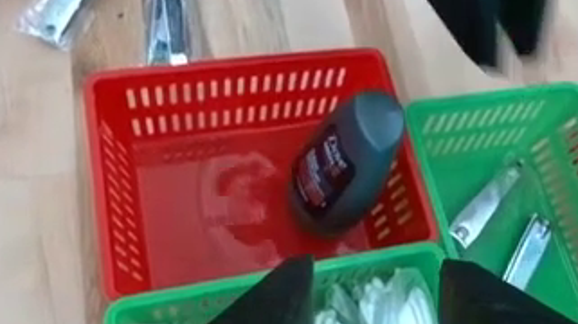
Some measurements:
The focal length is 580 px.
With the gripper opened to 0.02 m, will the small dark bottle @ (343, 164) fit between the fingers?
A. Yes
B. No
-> B
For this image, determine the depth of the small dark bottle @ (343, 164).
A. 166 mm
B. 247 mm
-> B
